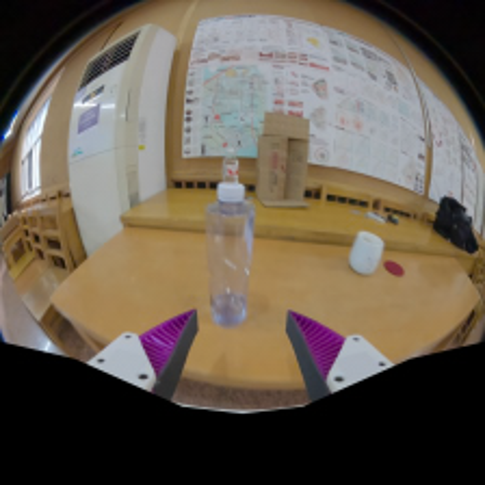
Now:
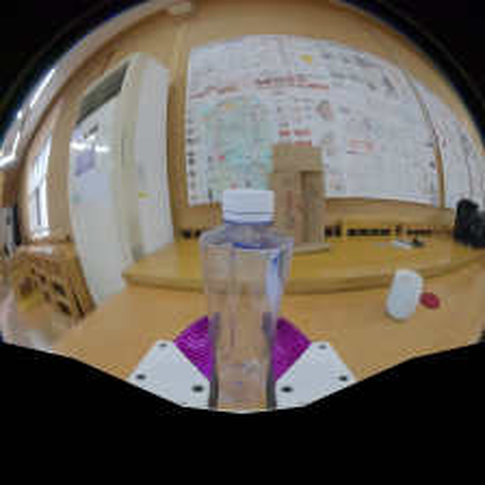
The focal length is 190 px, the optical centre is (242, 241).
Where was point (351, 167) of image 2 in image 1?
[337, 141]
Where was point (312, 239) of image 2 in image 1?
[292, 197]
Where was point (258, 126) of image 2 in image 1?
[255, 93]
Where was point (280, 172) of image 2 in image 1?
[269, 136]
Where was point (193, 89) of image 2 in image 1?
[197, 55]
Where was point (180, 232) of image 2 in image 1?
[172, 182]
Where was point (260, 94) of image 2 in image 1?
[261, 65]
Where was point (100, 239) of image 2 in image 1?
[98, 188]
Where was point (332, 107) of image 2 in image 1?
[328, 86]
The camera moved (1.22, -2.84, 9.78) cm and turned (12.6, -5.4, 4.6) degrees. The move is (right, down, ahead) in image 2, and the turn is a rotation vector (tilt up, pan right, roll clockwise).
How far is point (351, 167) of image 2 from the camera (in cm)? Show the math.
In image 1: (337, 141)
Lens distortion: too large to triangulate
Depth by eye ≈ 78.8 cm
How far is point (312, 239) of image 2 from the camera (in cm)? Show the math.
In image 1: (292, 197)
Lens distortion: small
With the camera's turn undone = (292, 197) rotated by (-12.6, 5.4, -4.6) degrees = (308, 234)
Shift in y = 234 - 239 = -5 px, too small to triangulate
Depth by eye ≈ 76.2 cm
